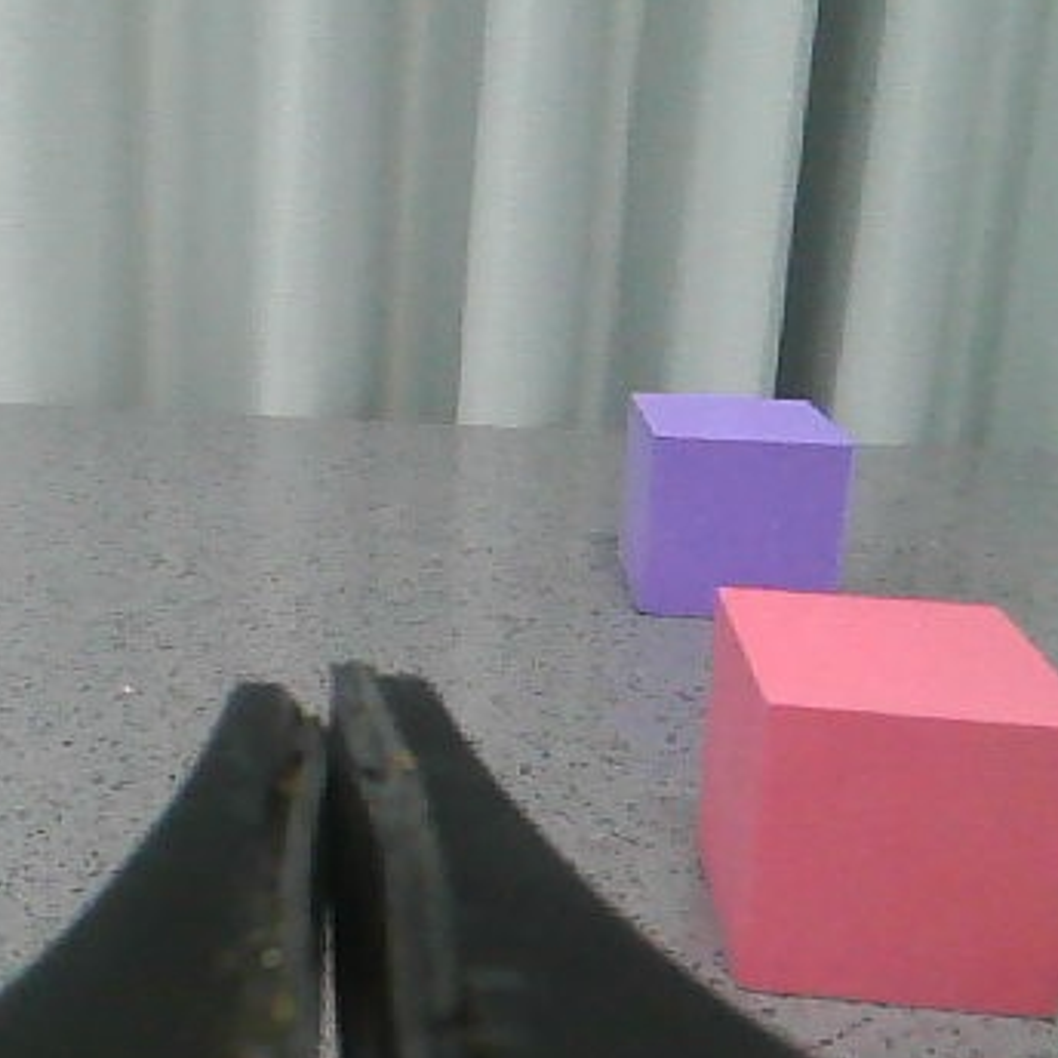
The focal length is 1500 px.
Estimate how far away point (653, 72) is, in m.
0.69
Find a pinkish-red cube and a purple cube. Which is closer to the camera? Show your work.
Pinkish-red cube: pixel (896, 748), depth ≈ 27.7 cm
Purple cube: pixel (739, 481), depth ≈ 47.1 cm
Comparison: 27.7 < 47.1
Answer: pinkish-red cube
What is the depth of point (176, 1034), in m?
0.07
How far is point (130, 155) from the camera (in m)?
0.72
